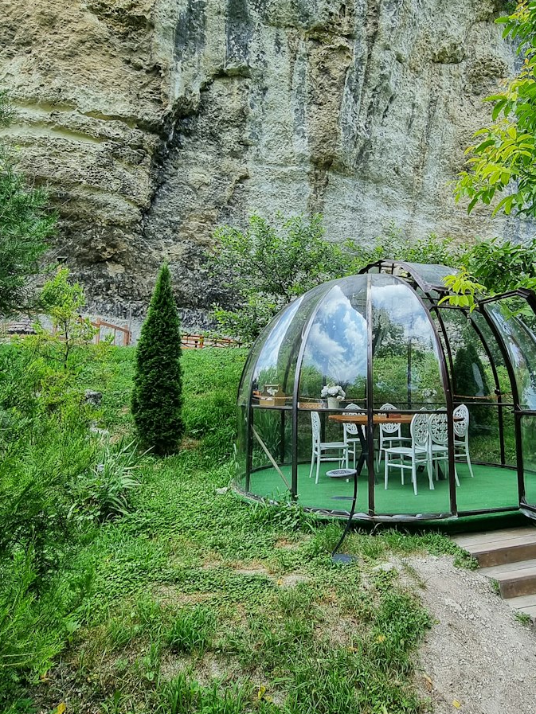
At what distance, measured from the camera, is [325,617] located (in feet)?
12.9

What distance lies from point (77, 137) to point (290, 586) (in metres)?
16.0

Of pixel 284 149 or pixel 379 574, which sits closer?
pixel 379 574

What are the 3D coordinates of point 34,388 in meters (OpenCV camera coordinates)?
(-1.20, 0.15, 2.68)

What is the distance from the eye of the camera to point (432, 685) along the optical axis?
3490mm

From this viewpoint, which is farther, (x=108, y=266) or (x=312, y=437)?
(x=108, y=266)

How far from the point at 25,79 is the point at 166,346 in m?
11.8

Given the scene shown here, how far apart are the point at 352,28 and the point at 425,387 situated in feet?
53.0

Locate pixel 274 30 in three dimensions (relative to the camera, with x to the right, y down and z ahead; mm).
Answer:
(227, -11362, 16588)

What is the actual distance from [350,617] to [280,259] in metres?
7.57

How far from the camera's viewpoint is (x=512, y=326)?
20.8 ft

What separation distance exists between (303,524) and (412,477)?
1.81 m

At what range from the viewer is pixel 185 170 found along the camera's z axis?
56.3ft

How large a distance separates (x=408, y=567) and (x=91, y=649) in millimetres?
2670

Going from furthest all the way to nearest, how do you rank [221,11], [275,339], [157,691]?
1. [221,11]
2. [275,339]
3. [157,691]

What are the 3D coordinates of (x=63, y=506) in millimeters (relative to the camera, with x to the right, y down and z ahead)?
(-881, 639, 2275)

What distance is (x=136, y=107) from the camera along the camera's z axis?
16.2m

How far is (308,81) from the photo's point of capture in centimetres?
1705

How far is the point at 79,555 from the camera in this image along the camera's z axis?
8.57ft

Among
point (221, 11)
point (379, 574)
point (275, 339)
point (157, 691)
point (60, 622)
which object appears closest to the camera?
point (60, 622)

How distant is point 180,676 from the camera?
10.8 ft

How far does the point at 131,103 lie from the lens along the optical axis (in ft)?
53.1

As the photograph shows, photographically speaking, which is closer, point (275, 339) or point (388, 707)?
point (388, 707)
